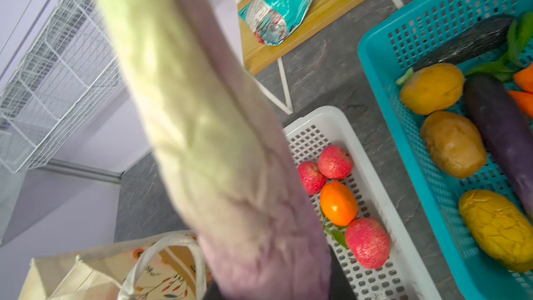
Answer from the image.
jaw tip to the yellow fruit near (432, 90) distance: 0.343 m
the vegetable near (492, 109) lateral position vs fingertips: 0.275 m to the right
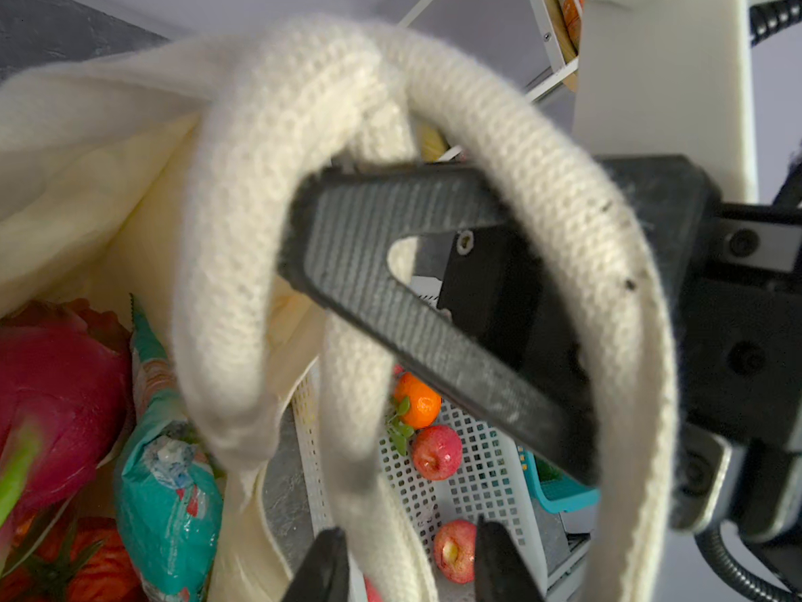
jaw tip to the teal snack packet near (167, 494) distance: 0.170 m
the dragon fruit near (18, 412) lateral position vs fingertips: 0.181 m to the left
